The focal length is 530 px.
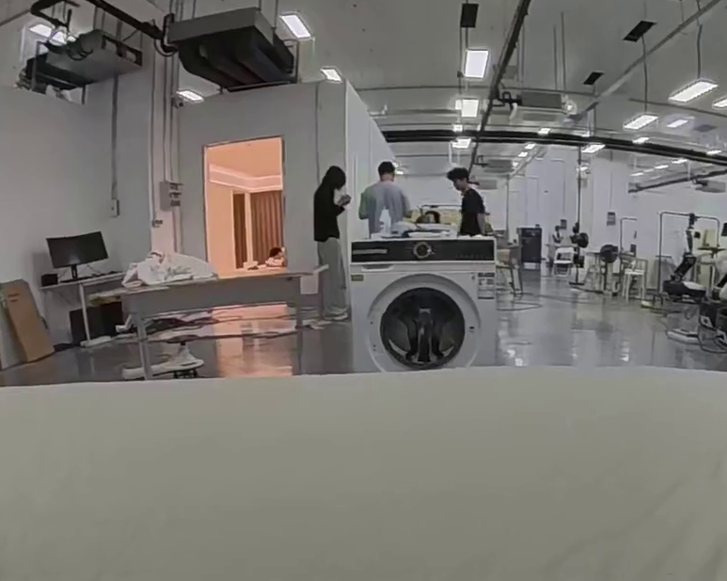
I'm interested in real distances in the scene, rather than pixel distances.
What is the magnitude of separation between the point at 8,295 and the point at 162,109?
3.153 meters

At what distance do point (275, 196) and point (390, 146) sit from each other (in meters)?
1.960

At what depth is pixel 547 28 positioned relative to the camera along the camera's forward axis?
7.743m

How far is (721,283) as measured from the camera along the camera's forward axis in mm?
5158

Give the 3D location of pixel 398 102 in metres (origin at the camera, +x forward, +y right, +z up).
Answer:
(8.538, 0.464, 3.070)

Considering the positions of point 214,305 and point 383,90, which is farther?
point 383,90

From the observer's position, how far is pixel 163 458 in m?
0.668

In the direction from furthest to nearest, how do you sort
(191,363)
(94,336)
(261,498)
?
(94,336) > (191,363) > (261,498)

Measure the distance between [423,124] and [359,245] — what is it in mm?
6758

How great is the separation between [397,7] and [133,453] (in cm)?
868.6

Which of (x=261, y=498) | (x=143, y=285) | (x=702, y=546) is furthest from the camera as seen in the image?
(x=143, y=285)

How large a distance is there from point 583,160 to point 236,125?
487.7 cm

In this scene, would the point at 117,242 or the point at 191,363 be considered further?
the point at 117,242

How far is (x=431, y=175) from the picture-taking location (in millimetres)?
7994

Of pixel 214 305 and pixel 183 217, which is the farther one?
pixel 183 217

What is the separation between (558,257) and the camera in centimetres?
730.2

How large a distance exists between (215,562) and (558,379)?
0.725m

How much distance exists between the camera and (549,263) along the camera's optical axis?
7.354m

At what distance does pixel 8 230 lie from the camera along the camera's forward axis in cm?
523.7

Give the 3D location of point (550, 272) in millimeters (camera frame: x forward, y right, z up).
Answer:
(7349, 2614, 338)

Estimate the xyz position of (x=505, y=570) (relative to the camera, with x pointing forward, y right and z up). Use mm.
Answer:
(366, 109, -217)

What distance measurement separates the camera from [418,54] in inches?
325.55

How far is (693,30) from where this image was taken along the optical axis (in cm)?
663.5
